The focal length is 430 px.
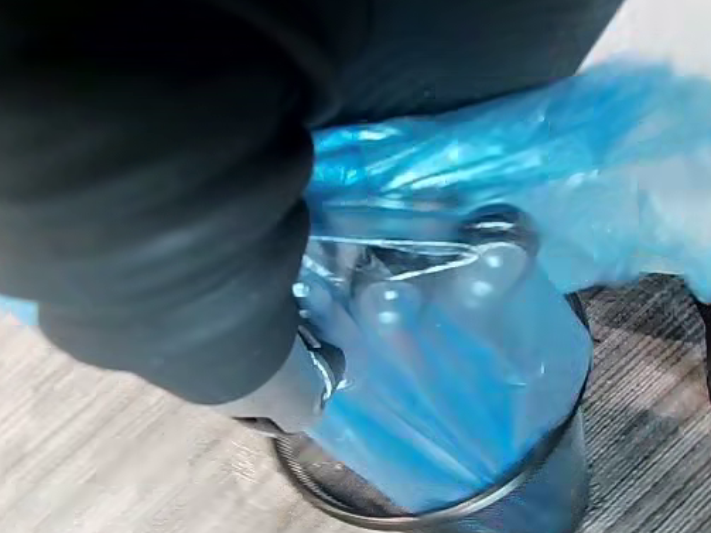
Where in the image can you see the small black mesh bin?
(509, 520)

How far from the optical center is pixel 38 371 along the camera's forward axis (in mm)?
832

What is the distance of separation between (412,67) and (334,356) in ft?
0.233

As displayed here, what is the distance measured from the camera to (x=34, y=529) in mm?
614

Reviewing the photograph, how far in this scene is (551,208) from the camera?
160mm

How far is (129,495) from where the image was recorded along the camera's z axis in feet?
1.919

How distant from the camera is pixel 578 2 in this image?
0.070m

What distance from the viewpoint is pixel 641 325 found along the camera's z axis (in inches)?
16.85

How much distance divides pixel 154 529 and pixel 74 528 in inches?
6.04

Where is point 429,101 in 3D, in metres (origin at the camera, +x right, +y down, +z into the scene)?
(0.014, -0.032, 0.085)

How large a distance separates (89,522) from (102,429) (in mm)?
136

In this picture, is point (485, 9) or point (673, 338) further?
point (673, 338)

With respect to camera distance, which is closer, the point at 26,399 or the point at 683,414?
the point at 683,414

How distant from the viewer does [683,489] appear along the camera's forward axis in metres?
0.340

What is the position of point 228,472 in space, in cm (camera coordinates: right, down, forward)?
(-16.7, 27.0, 54.1)

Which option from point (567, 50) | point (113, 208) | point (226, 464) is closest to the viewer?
point (113, 208)

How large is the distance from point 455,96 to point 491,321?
61 mm

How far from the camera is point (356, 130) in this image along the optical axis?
4.01 inches
